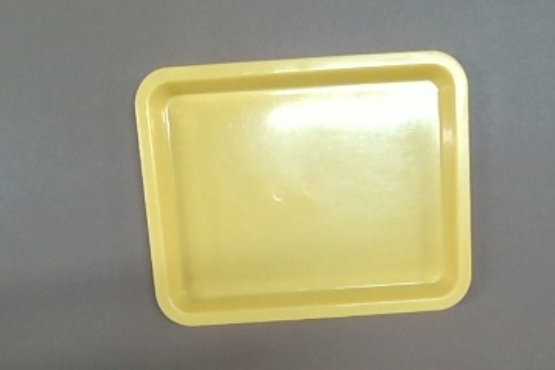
the yellow tray at (307, 179) depth estimate: 0.638 metres
the yellow tray at (307, 179) width across: 0.331 metres
